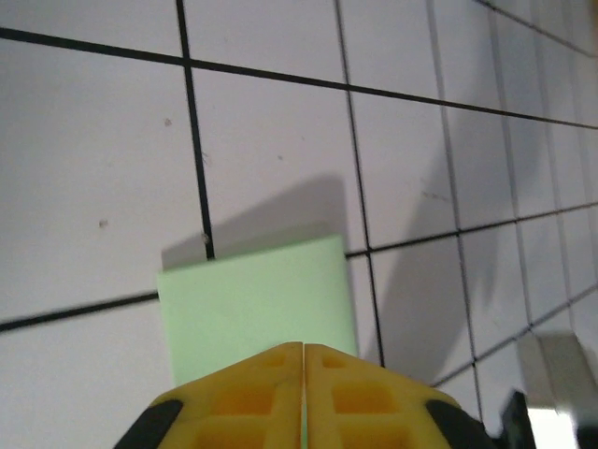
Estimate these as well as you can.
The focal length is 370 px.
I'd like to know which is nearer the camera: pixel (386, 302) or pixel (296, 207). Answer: pixel (296, 207)
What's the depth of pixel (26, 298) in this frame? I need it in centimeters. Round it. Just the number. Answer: 13
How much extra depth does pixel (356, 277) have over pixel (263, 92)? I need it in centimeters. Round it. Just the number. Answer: 3
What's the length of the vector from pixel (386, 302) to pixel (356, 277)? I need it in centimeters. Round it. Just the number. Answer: 3
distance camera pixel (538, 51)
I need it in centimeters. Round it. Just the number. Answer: 40
